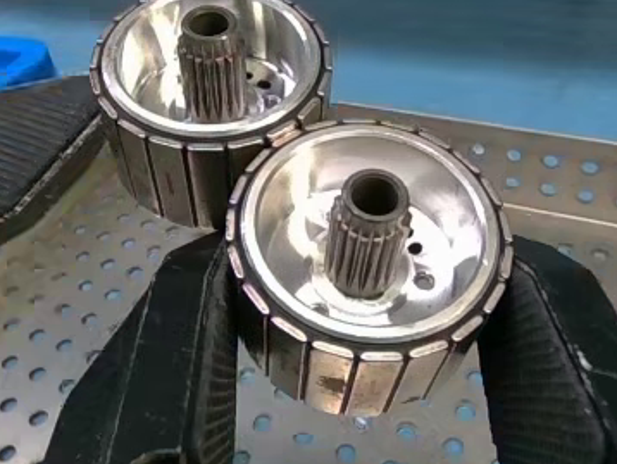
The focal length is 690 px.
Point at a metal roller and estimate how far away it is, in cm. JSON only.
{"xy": [367, 264], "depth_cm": 8.1}
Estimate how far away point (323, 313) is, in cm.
7.9
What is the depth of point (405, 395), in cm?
8.5
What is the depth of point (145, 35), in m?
0.102
